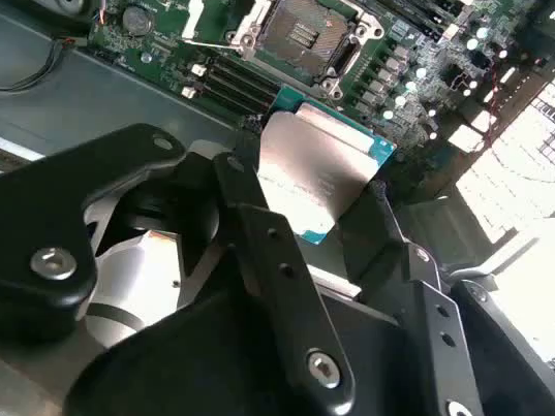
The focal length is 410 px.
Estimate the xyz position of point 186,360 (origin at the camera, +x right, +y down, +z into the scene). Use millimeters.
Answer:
(-14, 23, 62)

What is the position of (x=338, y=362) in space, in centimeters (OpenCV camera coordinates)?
(1.0, 2.5, 6.6)

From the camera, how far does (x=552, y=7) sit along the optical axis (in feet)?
0.923

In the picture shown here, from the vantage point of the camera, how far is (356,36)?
297 mm

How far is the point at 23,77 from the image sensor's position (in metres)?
0.251

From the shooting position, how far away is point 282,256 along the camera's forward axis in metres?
0.083

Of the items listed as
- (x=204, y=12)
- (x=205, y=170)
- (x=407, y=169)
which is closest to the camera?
(x=205, y=170)

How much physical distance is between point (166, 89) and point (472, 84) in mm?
242

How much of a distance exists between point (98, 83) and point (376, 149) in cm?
23.2

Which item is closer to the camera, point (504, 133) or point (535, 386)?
point (535, 386)

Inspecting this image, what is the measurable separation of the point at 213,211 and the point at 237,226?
19 millimetres

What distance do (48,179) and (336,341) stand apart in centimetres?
6.1

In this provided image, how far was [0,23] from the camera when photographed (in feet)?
0.926

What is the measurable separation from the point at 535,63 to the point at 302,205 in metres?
0.251

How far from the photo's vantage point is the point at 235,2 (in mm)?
289

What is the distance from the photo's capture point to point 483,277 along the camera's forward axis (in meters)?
0.262

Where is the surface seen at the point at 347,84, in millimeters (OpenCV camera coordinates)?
(56, -99, 324)

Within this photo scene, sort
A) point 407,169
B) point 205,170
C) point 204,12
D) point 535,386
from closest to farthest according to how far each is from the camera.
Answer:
point 535,386 → point 205,170 → point 204,12 → point 407,169

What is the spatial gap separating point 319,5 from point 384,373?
0.897 feet

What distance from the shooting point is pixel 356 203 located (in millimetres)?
152

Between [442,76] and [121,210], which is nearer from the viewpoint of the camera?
[121,210]

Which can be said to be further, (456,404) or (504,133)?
(504,133)

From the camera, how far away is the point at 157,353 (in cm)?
6.1
